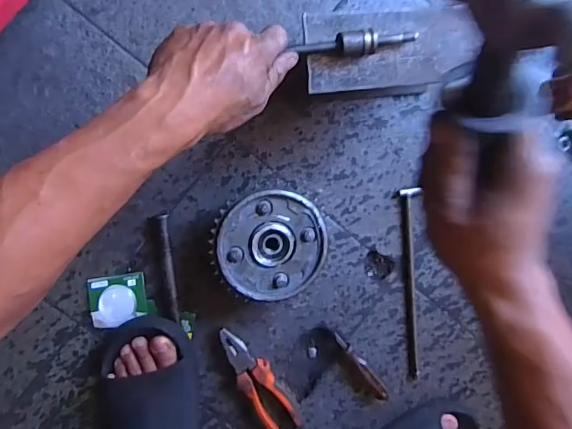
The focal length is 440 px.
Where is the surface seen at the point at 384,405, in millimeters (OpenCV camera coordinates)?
(135, 263, 653)

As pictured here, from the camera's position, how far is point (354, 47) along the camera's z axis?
386 millimetres

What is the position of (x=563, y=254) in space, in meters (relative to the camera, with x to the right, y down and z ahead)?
(0.402, 0.055, 0.673)

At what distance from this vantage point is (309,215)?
523 mm

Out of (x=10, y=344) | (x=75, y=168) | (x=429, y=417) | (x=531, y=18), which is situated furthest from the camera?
(x=429, y=417)

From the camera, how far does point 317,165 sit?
0.573 m

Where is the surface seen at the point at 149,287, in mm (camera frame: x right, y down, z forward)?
(-172, 90, 558)

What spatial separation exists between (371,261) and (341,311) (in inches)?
3.11

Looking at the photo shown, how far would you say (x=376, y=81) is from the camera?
0.420 metres

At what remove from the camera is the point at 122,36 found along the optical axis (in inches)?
19.44

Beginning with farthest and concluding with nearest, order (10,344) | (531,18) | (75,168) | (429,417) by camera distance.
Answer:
(429,417)
(10,344)
(75,168)
(531,18)

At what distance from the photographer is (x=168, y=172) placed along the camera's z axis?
53.4 cm

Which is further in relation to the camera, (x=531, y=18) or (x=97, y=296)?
(x=97, y=296)

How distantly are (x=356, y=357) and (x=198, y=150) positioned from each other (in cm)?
34.6

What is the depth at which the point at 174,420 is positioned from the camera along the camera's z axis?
54.7 centimetres

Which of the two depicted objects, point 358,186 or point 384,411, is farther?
point 384,411

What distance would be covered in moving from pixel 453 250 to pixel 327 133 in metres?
0.323

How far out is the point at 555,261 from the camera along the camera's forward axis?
2.216 feet

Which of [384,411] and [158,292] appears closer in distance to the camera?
[158,292]

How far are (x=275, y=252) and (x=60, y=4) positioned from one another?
382 millimetres

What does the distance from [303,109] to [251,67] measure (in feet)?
0.730

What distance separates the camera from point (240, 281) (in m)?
0.520

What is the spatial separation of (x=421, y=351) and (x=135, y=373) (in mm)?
387
